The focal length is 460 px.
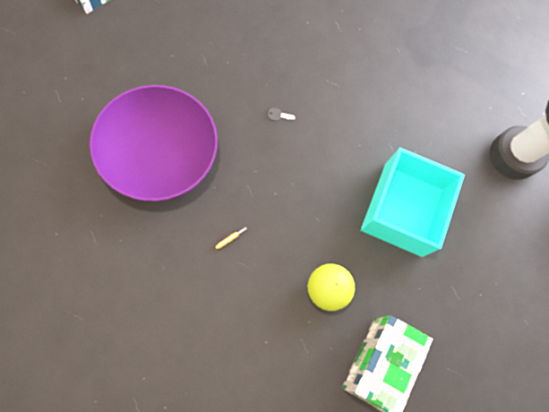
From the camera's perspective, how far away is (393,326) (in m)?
0.64

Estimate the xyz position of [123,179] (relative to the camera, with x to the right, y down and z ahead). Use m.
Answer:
(-0.239, -0.042, 0.713)

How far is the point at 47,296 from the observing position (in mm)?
666

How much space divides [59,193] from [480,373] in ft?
2.33

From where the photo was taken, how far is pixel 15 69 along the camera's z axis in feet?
2.53

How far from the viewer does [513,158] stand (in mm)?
780

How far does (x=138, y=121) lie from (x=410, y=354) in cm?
54.9

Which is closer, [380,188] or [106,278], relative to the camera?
[106,278]

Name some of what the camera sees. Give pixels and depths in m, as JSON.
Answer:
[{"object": "bin", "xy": [413, 203], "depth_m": 0.771}, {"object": "box", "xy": [388, 364], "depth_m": 0.618}, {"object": "key", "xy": [278, 115], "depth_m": 0.793}]

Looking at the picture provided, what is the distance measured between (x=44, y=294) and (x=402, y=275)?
55.3 centimetres

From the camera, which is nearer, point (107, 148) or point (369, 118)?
point (107, 148)

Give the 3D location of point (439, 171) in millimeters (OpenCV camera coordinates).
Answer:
(260, -54, 737)

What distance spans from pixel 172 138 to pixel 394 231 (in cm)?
38.7

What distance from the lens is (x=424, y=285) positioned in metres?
0.73

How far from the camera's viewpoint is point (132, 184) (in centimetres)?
71.5

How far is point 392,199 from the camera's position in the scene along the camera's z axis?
2.524 feet

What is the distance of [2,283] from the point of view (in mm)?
664

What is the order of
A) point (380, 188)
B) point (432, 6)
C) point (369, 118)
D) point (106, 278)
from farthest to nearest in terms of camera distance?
point (432, 6) > point (369, 118) > point (380, 188) > point (106, 278)
